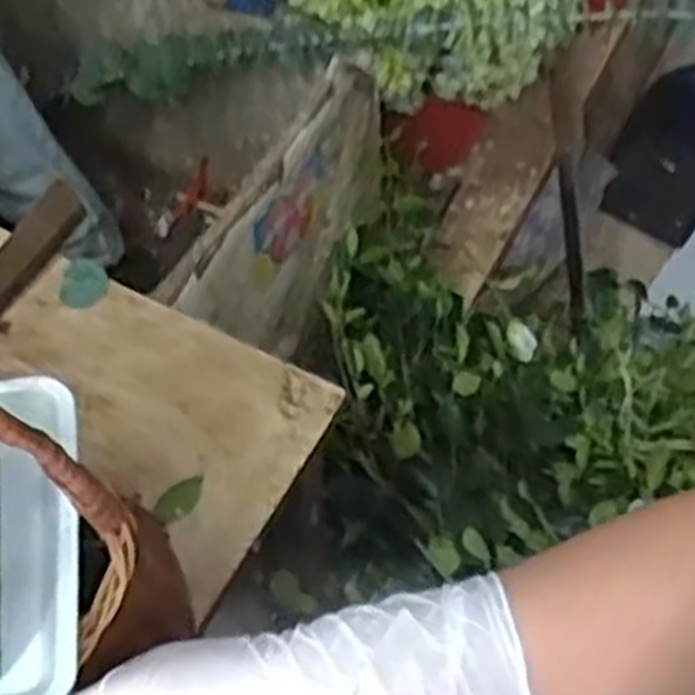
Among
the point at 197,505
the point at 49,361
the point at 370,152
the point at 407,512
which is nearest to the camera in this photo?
the point at 197,505

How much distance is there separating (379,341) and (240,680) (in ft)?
2.123

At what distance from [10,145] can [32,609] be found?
67.1 cm

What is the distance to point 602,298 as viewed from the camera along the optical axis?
1.458m

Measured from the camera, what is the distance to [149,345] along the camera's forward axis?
70.8 centimetres

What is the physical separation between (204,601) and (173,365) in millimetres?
163

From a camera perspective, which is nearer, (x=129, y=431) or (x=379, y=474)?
(x=129, y=431)

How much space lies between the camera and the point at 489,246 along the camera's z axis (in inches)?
49.13

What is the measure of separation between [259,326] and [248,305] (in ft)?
0.119

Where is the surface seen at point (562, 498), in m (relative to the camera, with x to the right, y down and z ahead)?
(0.216, 0.153, 1.067)

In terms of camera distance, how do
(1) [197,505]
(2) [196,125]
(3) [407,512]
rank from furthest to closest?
(2) [196,125] > (3) [407,512] > (1) [197,505]

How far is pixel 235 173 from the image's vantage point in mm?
1253

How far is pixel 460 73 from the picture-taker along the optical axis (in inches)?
41.01

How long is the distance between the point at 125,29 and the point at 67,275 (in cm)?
49.6

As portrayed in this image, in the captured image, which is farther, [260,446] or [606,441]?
[606,441]

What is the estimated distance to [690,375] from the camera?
1.128m

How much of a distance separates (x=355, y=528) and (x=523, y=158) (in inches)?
24.49

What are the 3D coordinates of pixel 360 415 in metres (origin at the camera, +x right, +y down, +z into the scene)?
(0.012, 0.064, 0.979)

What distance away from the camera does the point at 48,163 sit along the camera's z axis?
105.6 cm

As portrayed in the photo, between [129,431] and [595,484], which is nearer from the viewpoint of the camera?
[129,431]

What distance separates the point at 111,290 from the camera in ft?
2.418

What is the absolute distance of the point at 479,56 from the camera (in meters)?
1.010

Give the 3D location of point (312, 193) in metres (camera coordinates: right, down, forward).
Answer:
(-0.031, -0.132, 0.967)
